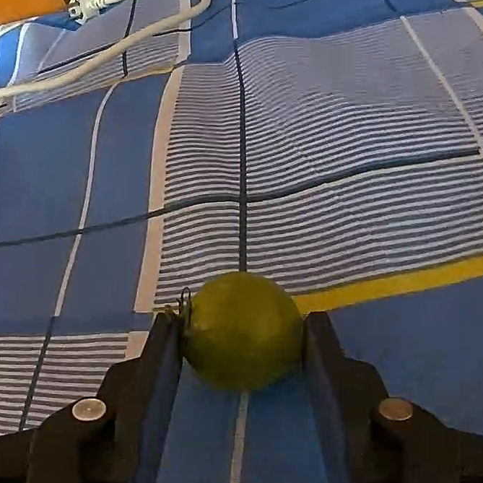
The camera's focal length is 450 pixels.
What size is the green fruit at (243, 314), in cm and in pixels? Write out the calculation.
Actual span ≈ 3.1 cm
Opposite edges: (243, 272), (243, 390)
Span in pixels = 390 - 272 = 118 px
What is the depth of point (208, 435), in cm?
11.3
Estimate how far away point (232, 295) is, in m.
0.11
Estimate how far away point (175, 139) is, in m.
0.20
